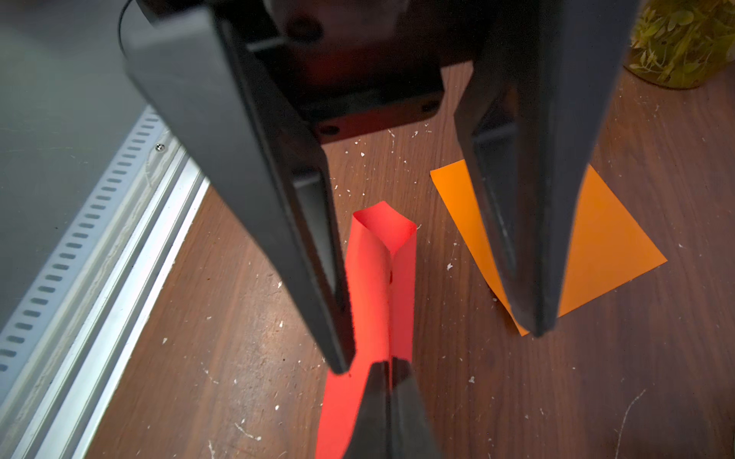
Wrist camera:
From the lens, pixel [557, 281] is about 67 mm away.
Pixel [626, 346] lies at roughly 246 mm from the camera.
Between pixel [206, 269] and pixel [580, 181], the one closer to the camera is pixel [580, 181].
The estimated depth of pixel [265, 285] from the camera is 267 mm.
The straight-line distance between pixel [580, 181] and pixel [206, 269] is 318 mm.
From the viewpoint of this photo, pixel [371, 202] is 303 mm away.
Looking through the camera, pixel [619, 332] is about 251 mm away.
As the crow flies, pixel [265, 285] to pixel [619, 332] is 355 mm.
